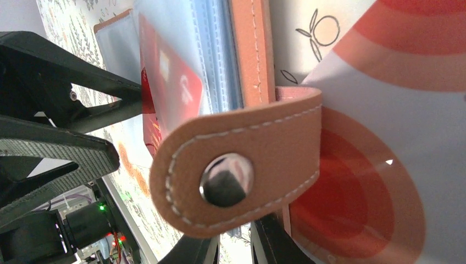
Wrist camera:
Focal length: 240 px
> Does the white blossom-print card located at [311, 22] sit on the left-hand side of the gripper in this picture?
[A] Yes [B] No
B
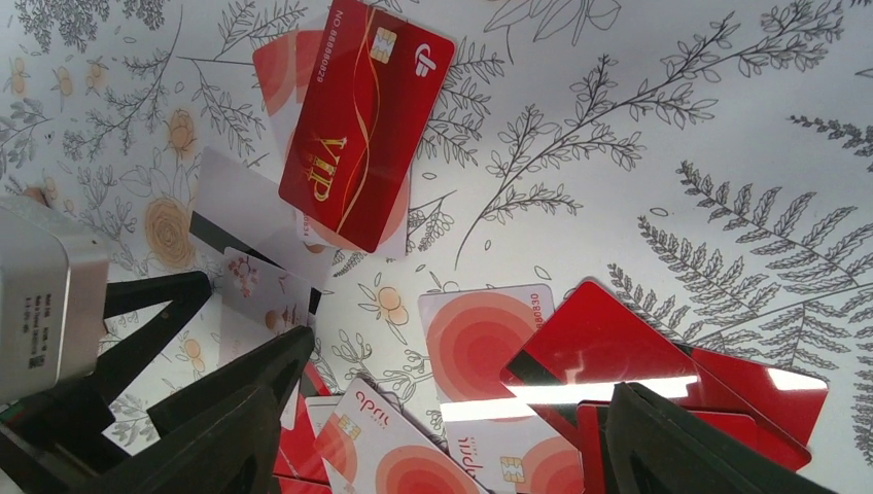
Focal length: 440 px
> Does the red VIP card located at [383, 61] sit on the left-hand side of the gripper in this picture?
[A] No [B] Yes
B
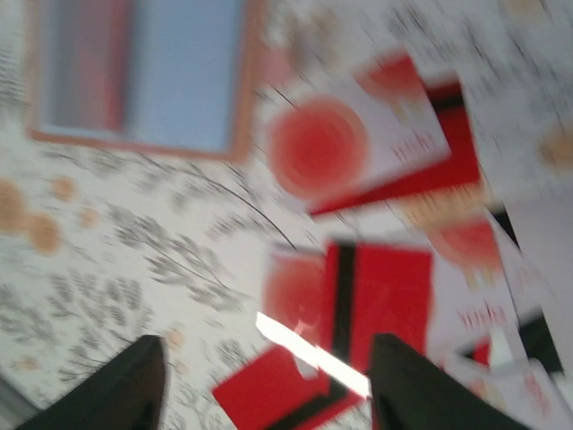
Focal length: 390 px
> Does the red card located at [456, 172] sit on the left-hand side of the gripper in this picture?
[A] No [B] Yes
A
